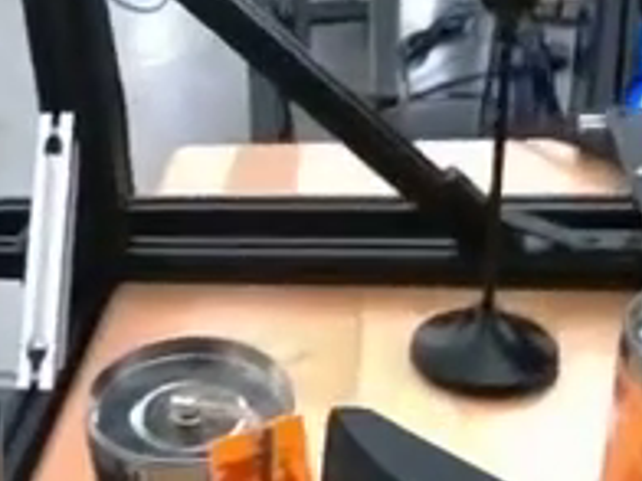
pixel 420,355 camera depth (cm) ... 53.9
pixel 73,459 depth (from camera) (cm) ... 48.0
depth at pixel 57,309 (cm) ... 53.8
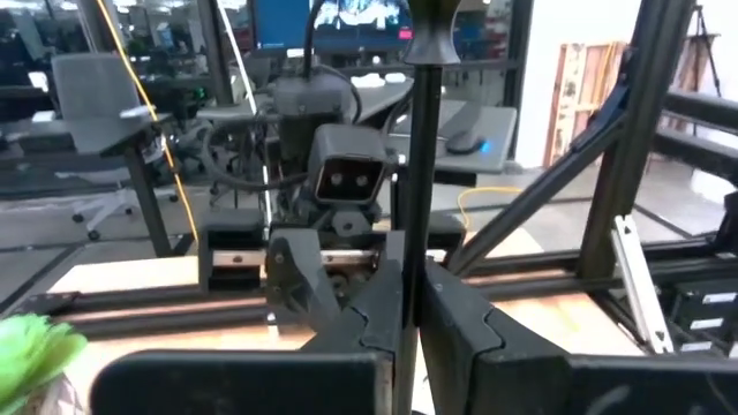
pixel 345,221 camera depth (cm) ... 26.3
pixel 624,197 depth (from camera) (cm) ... 43.7
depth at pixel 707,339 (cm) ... 54.1
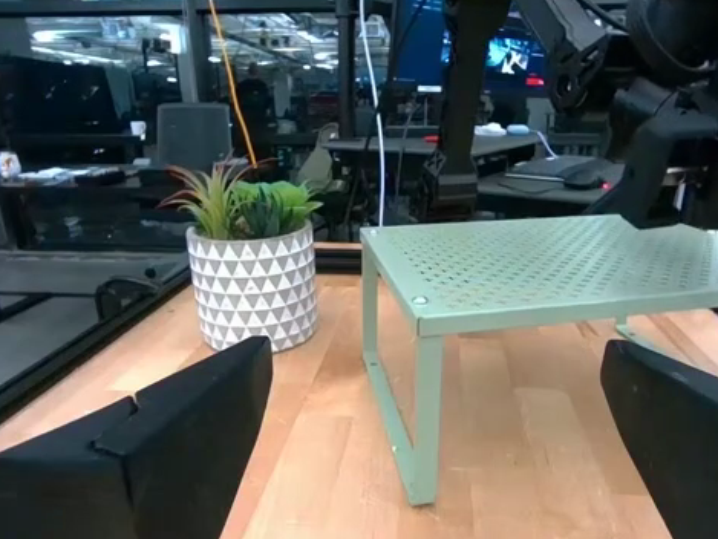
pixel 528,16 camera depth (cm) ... 48.4
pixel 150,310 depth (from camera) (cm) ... 63.8
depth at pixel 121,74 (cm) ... 359.2
